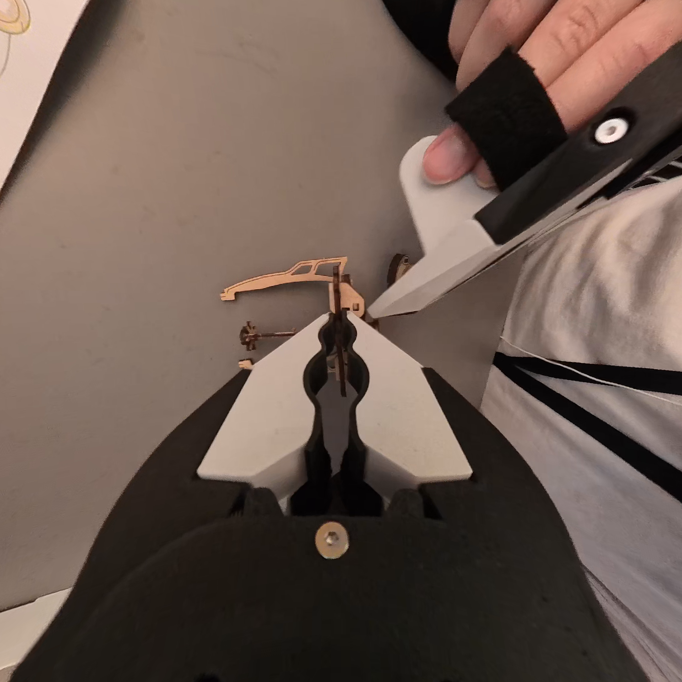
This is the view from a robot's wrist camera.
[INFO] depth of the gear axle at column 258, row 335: 177 mm
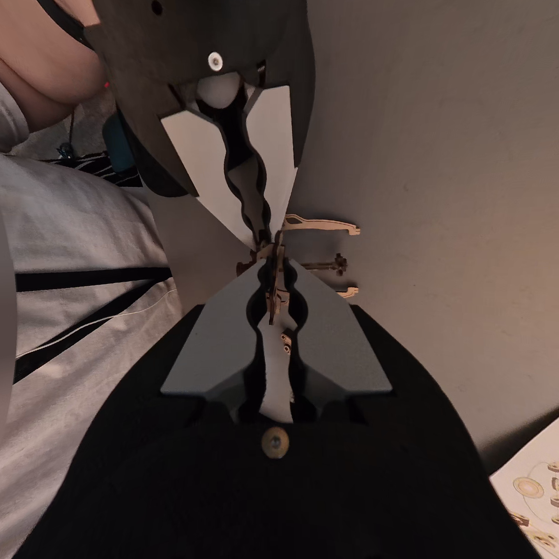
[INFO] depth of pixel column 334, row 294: 101 mm
